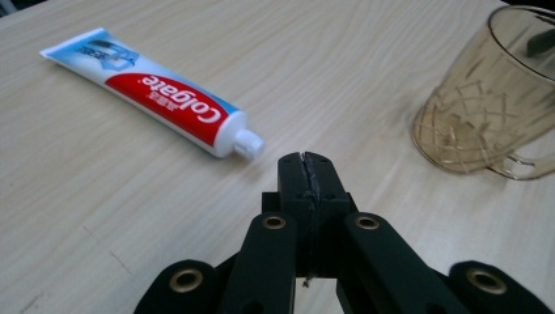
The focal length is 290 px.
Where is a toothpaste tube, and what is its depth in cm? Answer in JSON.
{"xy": [204, 119], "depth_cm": 19.3}
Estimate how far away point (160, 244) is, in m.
0.18
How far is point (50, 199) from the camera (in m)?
0.19
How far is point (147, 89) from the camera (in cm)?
20.8
